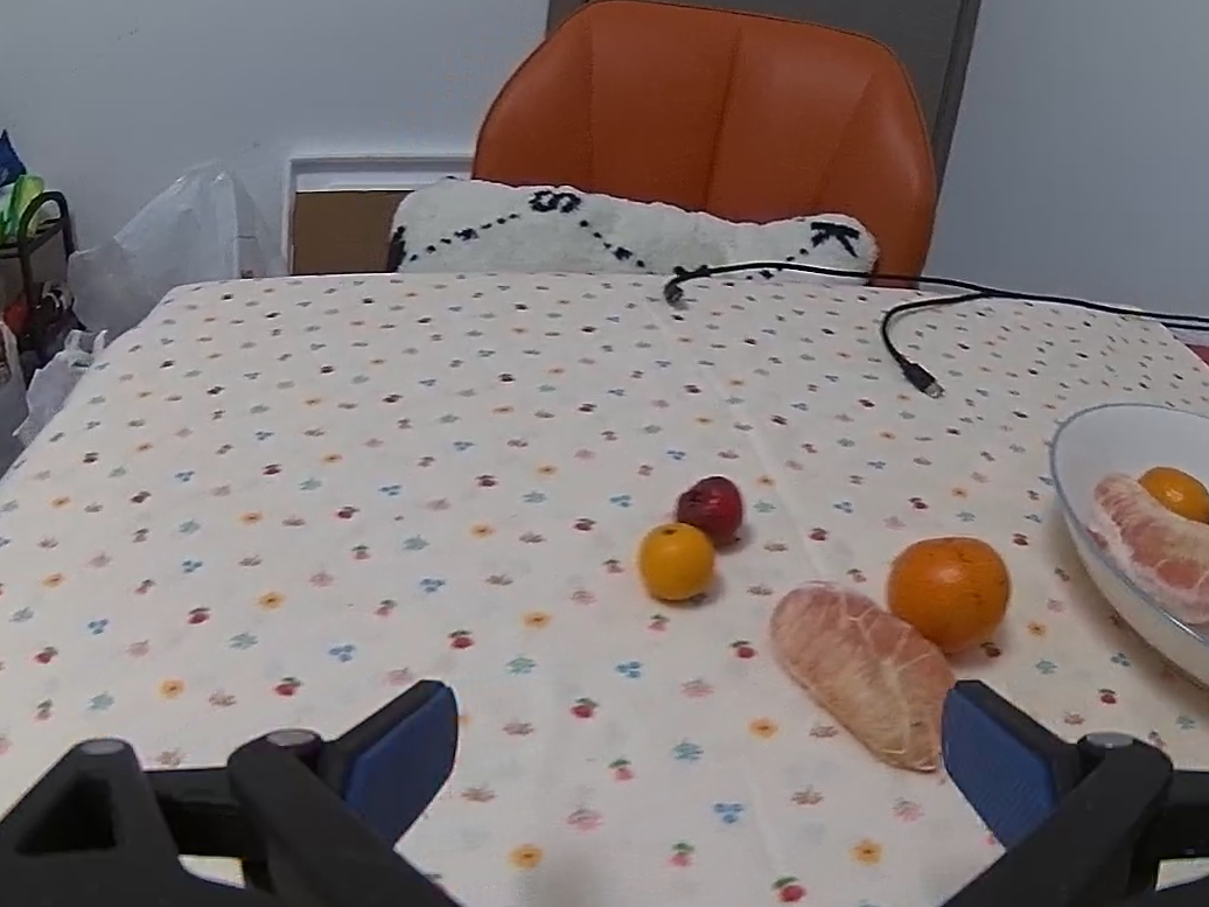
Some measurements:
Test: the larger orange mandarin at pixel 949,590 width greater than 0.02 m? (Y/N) Y.
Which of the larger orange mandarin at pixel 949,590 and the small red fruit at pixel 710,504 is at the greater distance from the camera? small red fruit
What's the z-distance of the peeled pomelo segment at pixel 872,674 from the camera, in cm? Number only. 25.3
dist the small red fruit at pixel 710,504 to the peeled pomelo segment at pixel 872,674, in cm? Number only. 8.8
